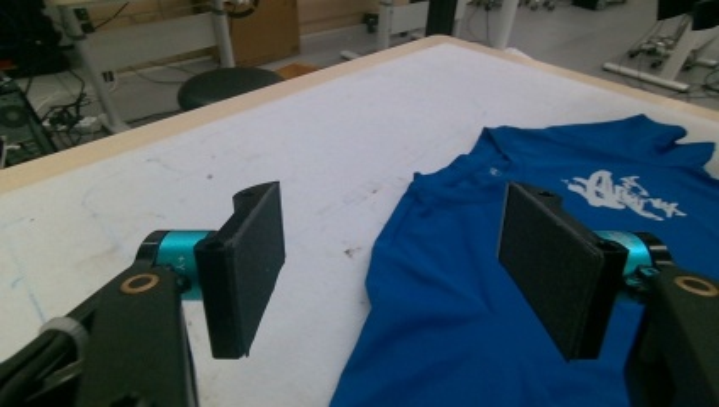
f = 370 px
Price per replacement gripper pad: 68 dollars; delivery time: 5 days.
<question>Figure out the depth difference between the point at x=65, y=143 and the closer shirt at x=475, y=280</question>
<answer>From the camera, the point at x=65, y=143 is more distant than the shirt at x=475, y=280 by 118.8 cm.</answer>
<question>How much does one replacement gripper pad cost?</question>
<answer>One replacement gripper pad costs 68 dollars.</answer>
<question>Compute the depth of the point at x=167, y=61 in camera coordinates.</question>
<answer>Looking through the camera, the point at x=167, y=61 is about 212.9 cm away.</answer>
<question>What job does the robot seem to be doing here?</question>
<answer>It seems to be getting ready to handle or fold a piece of clothing laid on a table.</answer>
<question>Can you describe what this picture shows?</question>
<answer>A two-jawed black gripper with teal parts hovers over a white tabletop where a blue shirt with white lettering is spread out, with a cluttered workspace behind it.</answer>
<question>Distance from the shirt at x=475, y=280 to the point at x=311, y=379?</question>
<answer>The point at x=311, y=379 and the shirt at x=475, y=280 sit about 12.6 cm from each other.</answer>
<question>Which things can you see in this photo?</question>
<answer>I can see a blue shirt, a white tabletop with a light wood edge, black gripper jaws, a round dark stool seat, cables and some table legs in the background.</answer>
